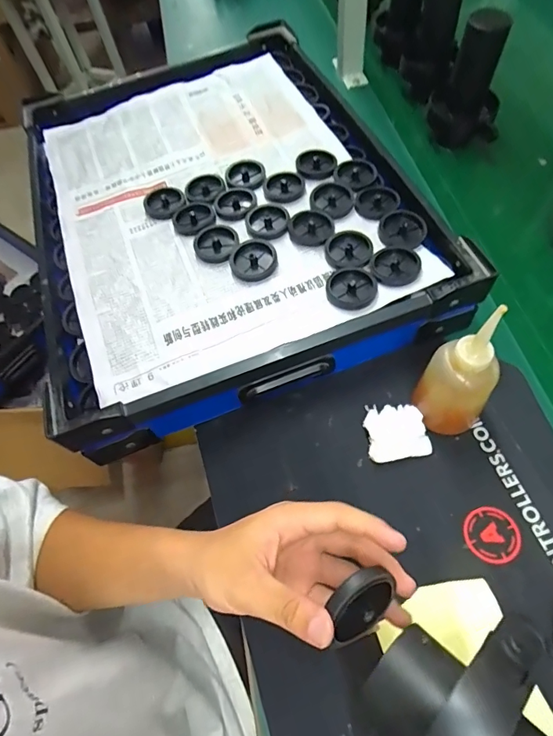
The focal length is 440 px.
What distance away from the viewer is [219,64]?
0.793 m

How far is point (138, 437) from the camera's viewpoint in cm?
46.0

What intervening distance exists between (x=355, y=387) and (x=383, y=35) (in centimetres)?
75.4

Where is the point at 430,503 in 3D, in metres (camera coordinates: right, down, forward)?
(0.146, 0.128, 0.416)

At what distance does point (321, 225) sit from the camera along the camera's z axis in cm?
53.1

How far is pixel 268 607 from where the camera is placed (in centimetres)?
25.4

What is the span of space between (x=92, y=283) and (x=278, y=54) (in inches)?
22.86

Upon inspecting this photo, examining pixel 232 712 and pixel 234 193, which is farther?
pixel 234 193

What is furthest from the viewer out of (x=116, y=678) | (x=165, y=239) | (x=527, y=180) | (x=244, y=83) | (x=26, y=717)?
(x=527, y=180)

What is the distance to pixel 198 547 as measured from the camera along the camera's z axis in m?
0.299

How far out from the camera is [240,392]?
0.459 meters

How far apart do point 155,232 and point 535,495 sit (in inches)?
21.09

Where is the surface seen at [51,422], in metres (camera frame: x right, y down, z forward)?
(-0.210, 0.051, 0.413)

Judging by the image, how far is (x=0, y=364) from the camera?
104.2 cm

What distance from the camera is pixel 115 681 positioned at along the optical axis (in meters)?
0.308

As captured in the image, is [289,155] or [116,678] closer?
[116,678]

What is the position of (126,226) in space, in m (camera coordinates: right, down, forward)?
(-0.203, -0.191, 0.595)

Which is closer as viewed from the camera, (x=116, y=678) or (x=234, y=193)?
(x=116, y=678)

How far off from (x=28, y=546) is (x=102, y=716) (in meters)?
0.138

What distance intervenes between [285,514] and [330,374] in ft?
0.751

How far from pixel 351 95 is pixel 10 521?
34.53 inches

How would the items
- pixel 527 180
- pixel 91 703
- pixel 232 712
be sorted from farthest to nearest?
1. pixel 527 180
2. pixel 232 712
3. pixel 91 703

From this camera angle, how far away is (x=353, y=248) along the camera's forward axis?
0.506 m
